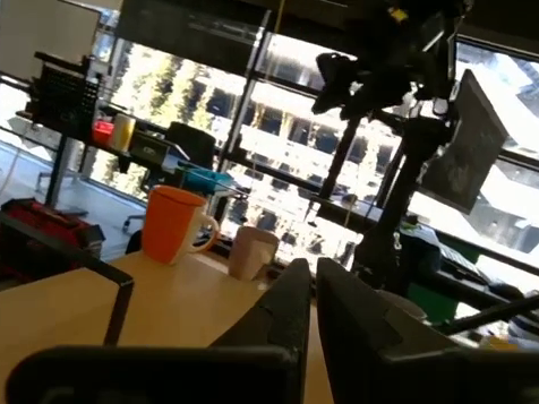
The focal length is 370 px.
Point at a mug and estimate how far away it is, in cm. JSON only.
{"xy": [176, 218], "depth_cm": 53.1}
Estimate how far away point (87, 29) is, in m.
3.030
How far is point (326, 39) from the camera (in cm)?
318.4
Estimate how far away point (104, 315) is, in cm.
38.0
